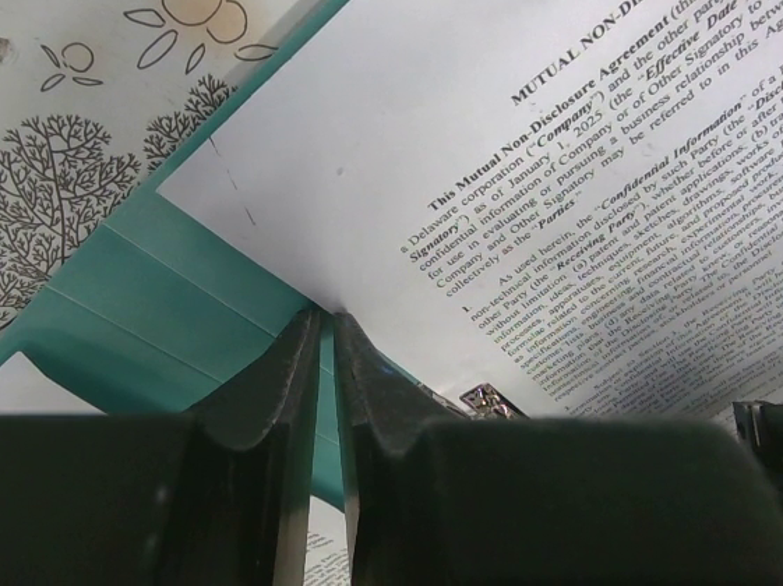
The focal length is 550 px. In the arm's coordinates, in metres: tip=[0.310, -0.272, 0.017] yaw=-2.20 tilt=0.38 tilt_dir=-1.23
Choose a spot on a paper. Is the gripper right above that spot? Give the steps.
Paper: at (518, 161)
Where the gripper would land: (324, 322)
Offset right in the picture ≈ 0.047 m
Offset up in the picture ≈ 0.044 m
Picture right, in the arm's axes = (cos(yaw), sin(yaw)) = (cos(-2.20), sin(-2.20)) = (-0.589, -0.808)
Picture up, in the arm's axes = (-sin(yaw), cos(yaw)) = (0.808, -0.589)
Move = offset right × picture right + offset up × picture up = 0.047 × (-0.589, -0.808) + 0.044 × (0.808, -0.589) = (0.008, -0.064) m
Target = tip + move = (0.310, -0.272) + (0.008, -0.064) = (0.318, -0.336) m
Length of the move = √(0.008² + (-0.064)²) = 0.064 m
Lined up (within 0.02 m)? 0.064 ≥ 0.02, so no
